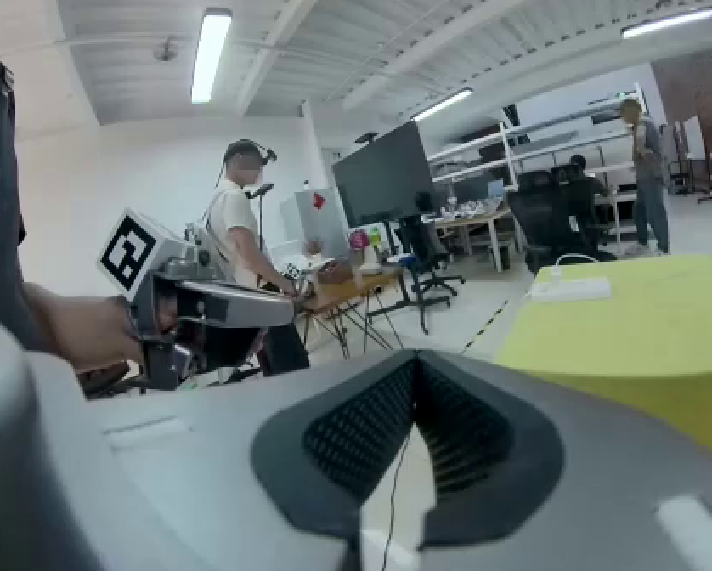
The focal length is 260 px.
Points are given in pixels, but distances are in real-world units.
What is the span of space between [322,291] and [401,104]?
12.457 feet

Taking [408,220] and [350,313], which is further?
[350,313]

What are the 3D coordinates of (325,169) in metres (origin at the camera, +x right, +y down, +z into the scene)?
(-0.468, -1.548, 3.284)

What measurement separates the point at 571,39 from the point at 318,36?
319.1 centimetres

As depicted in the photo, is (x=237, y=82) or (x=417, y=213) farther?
(x=237, y=82)

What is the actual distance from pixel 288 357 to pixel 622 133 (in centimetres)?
403.2

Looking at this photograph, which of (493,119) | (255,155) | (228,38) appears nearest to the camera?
(255,155)

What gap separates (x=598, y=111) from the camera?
1769 millimetres

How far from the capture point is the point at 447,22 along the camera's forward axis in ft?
5.23

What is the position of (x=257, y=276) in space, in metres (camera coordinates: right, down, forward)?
(-0.489, -0.035, 1.296)

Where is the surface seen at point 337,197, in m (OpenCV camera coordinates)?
(-0.264, -1.085, 3.137)

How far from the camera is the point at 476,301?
2.36 m

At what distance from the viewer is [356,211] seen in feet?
8.11

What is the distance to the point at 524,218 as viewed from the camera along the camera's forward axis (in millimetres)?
1568

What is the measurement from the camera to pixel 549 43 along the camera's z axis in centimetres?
170.3

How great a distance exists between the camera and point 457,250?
4277mm

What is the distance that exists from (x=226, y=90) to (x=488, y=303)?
368.3 cm

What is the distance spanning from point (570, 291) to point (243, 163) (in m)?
1.57

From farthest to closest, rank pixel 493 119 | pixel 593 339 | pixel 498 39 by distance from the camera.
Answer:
pixel 493 119, pixel 498 39, pixel 593 339

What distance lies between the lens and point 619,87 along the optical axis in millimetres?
2285

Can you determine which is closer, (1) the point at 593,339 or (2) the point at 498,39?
(1) the point at 593,339

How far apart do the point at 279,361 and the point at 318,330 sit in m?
1.49

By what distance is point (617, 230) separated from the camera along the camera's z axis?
187.4cm
